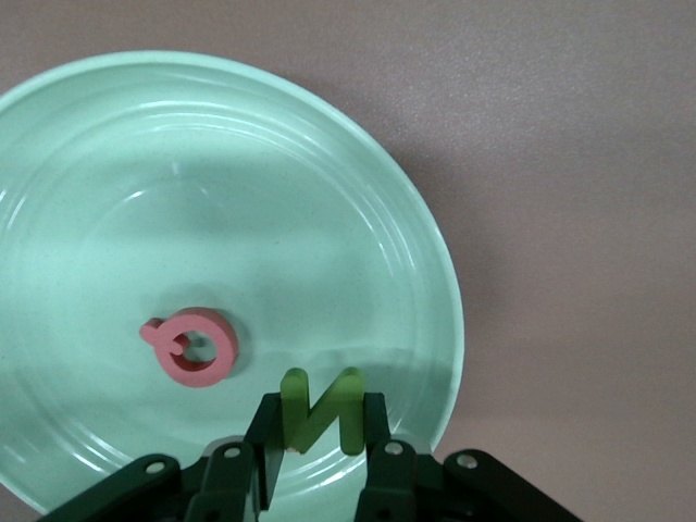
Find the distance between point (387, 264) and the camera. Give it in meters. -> Approx. 0.16 meters.
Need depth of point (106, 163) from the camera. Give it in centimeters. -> Approx. 15 centimeters.
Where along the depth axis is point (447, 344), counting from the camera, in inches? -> Approx. 6 inches.
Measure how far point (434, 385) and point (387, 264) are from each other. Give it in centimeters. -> Approx. 5 centimeters.
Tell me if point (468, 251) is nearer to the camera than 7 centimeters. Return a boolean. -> False
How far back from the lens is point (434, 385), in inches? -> Approx. 6 inches.
